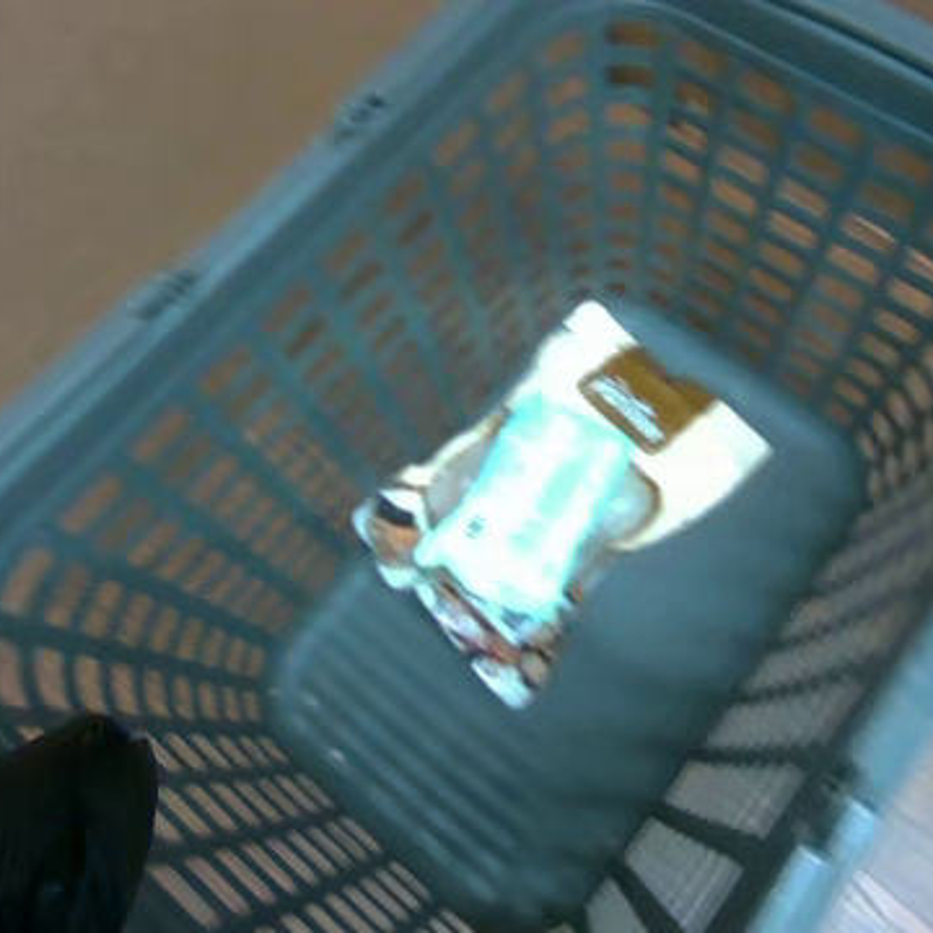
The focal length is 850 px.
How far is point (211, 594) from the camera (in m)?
0.423
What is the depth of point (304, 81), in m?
0.568
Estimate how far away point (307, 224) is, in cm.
33.6
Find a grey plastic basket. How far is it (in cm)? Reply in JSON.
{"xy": [895, 234], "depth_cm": 38.9}
